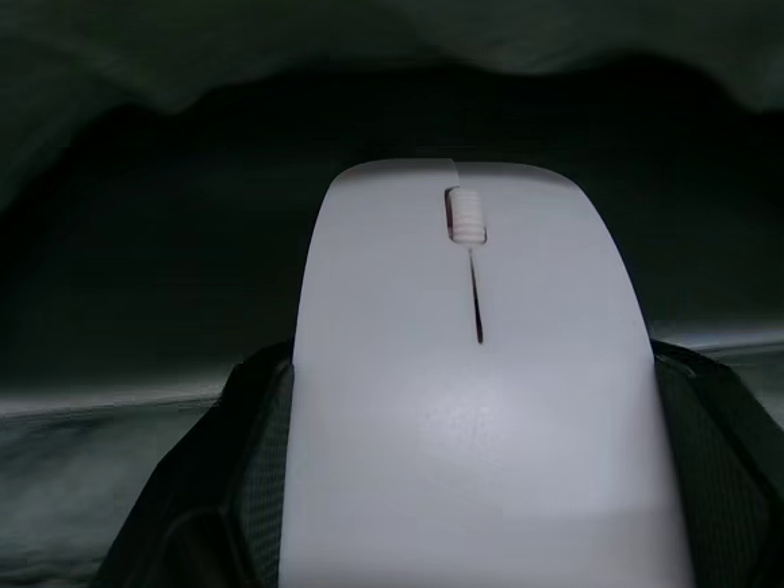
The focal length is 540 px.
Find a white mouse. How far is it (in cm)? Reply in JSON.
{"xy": [480, 475], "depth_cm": 7.4}
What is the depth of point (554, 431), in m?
0.077
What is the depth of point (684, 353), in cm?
8.7
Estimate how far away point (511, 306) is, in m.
0.089
